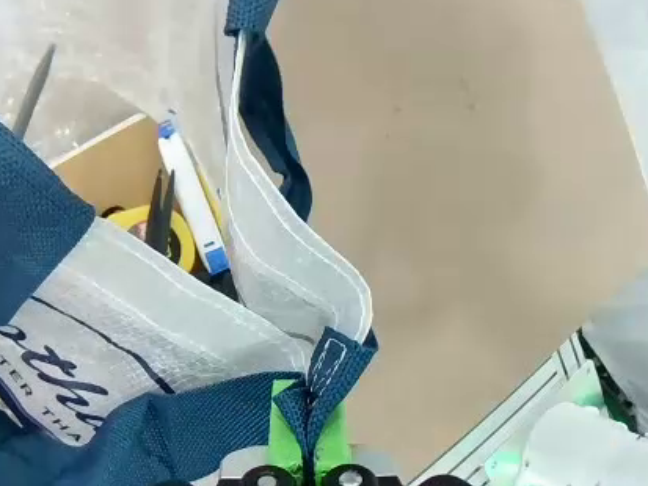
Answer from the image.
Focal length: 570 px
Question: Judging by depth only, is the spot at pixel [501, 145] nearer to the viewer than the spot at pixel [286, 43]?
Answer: No

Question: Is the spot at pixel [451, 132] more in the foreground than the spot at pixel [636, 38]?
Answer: Yes

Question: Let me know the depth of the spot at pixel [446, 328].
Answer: The camera depth at the spot at pixel [446, 328] is 503 mm.

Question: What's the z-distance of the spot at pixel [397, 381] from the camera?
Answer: Seen from the camera, the spot at pixel [397, 381] lies at a depth of 475 mm.

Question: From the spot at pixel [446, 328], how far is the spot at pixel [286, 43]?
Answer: The vector from the spot at pixel [446, 328] to the spot at pixel [286, 43] has a length of 284 mm.

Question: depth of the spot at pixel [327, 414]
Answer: The distance between the lens and the spot at pixel [327, 414] is 131 mm.

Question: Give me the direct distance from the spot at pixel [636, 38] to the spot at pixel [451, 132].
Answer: Between the spot at pixel [636, 38] and the spot at pixel [451, 132], the distance is 445 mm.

